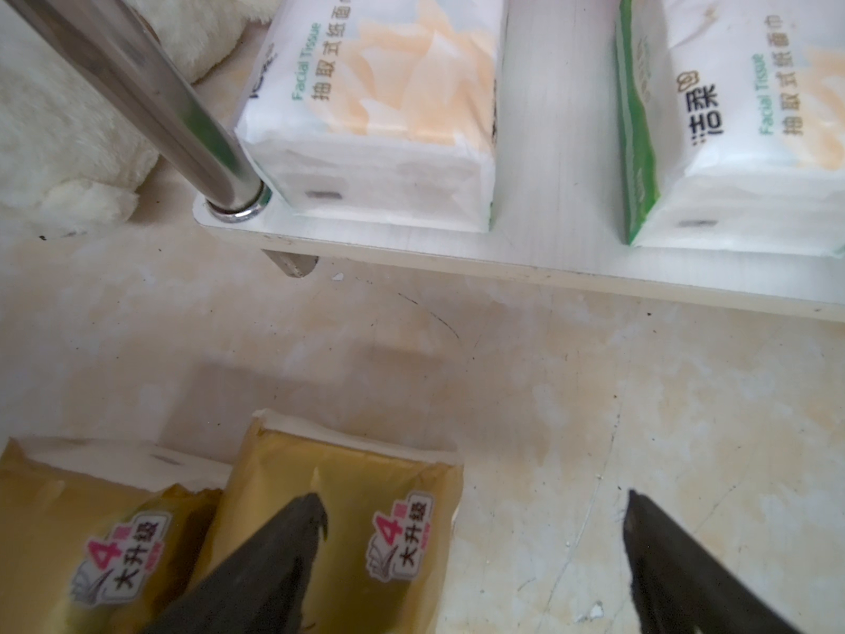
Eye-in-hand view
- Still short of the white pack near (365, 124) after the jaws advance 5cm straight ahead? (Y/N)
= Y
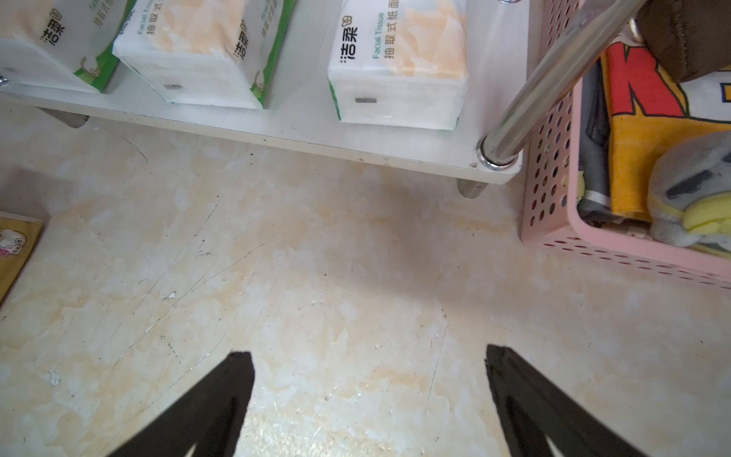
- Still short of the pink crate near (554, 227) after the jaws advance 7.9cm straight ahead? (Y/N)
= Y
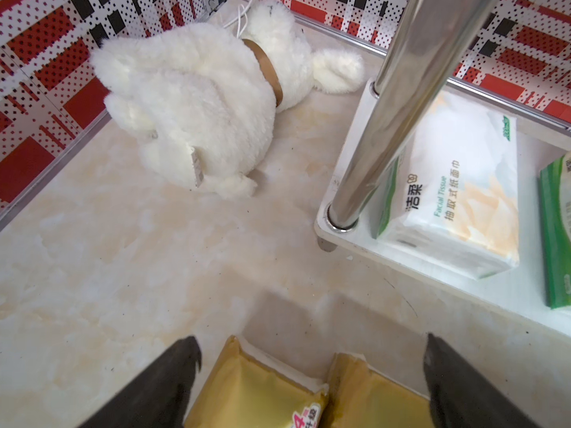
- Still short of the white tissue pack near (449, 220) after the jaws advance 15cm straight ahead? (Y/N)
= N
